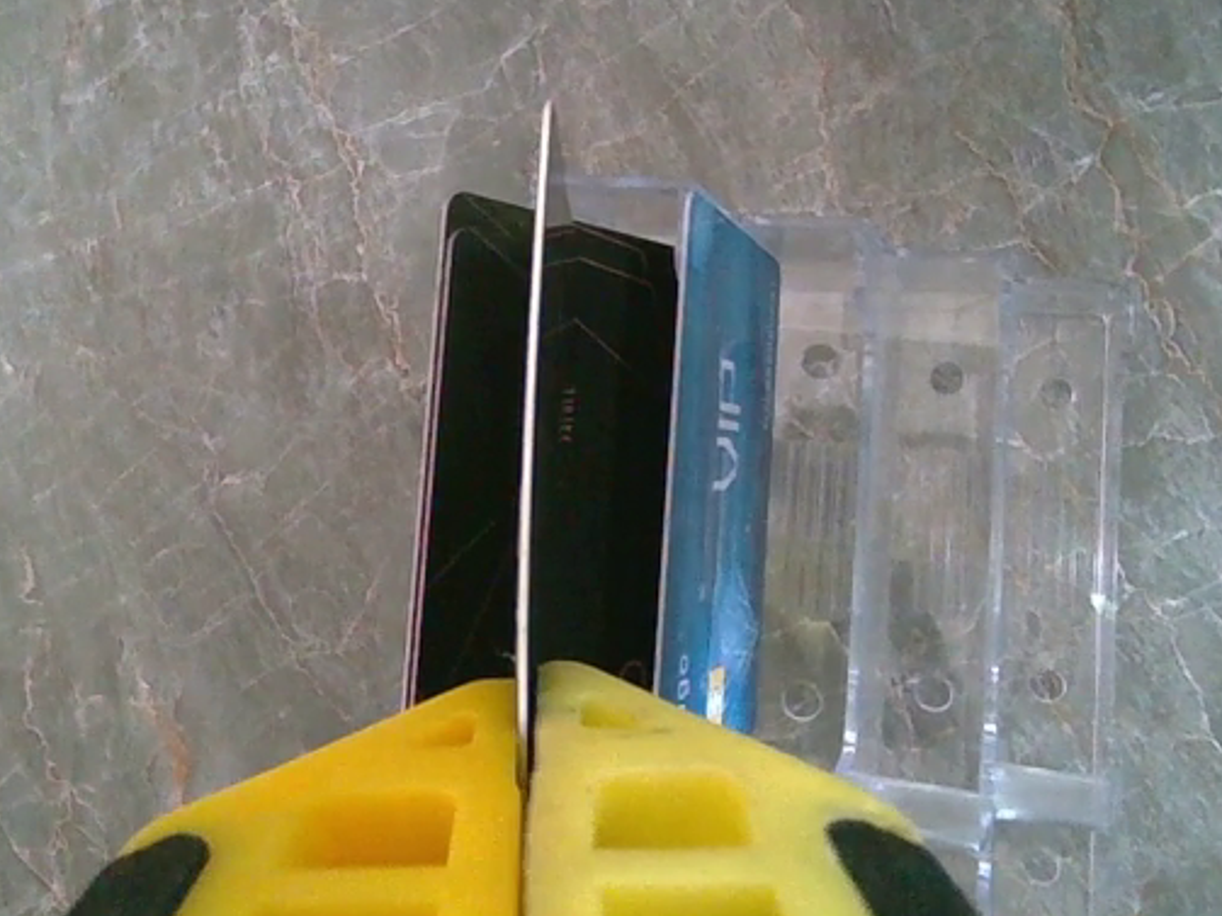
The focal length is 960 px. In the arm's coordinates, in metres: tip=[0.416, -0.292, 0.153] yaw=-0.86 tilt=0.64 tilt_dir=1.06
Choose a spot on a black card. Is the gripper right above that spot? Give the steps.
Black card: at (474, 487)
Going straight down, the gripper lands at: (625, 650)
Gap right in the image ≈ -0.017 m
Gap up in the image ≈ 0.023 m
Image right, in the arm's axes = (cos(yaw), sin(yaw)) = (cos(-0.86), sin(-0.86)) = (0.652, -0.758)
Image up, in the arm's axes = (-sin(yaw), cos(yaw)) = (0.758, 0.652)
Move = gap right · image right + gap up · image up = -0.017 · (0.652, -0.758) + 0.023 · (0.758, 0.652) = (0.006, 0.028) m
Goal = tip + move = (0.416, -0.292) + (0.006, 0.028) = (0.422, -0.264) m
Length of the move = √(0.006² + 0.028²) = 0.029 m
Lined up (within 0.02 m)? 0.029 ≥ 0.02, so no
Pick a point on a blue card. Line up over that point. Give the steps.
Blue card: at (715, 487)
Going straight down, the gripper lands at: (625, 650)
Gap right in the image ≈ 0.012 m
Gap up in the image ≈ 0.024 m
Image right, in the arm's axes = (cos(yaw), sin(yaw)) = (cos(-0.86), sin(-0.86)) = (0.652, -0.758)
Image up, in the arm's axes = (-sin(yaw), cos(yaw)) = (0.758, 0.652)
Move = gap right · image right + gap up · image up = 0.012 · (0.652, -0.758) + 0.024 · (0.758, 0.652) = (0.026, 0.007) m
Goal = tip + move = (0.416, -0.292) + (0.026, 0.007) = (0.442, -0.285) m
Length of the move = √(0.026² + 0.007²) = 0.027 m
Lined up before the move (within 0.02 m)? 0.027 ≥ 0.02, so no
